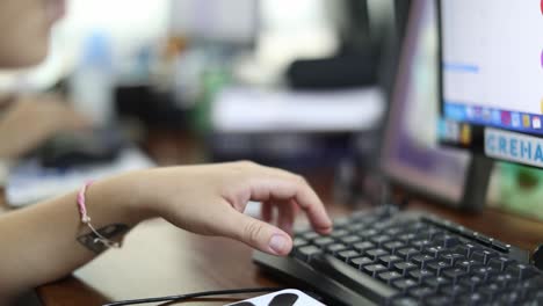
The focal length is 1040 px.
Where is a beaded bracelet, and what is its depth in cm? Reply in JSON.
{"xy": [88, 219], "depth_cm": 89.6}
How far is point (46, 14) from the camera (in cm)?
128.4
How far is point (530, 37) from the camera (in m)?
0.878
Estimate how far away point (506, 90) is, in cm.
91.2
